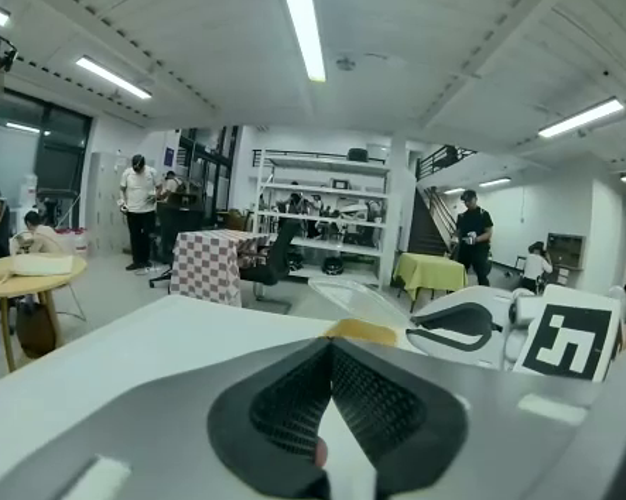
- How do the spot at pixel (503, 95) and the spot at pixel (500, 184) compare, which is closer to the camera?
- the spot at pixel (503, 95)
- the depth at the spot at pixel (448, 60)?
- 1.54 metres
- the depth at the spot at pixel (400, 130)?
- 3.26 metres
- Estimate the distance that separates the spot at pixel (385, 278) and the spot at pixel (400, 130).
- 2.64 metres
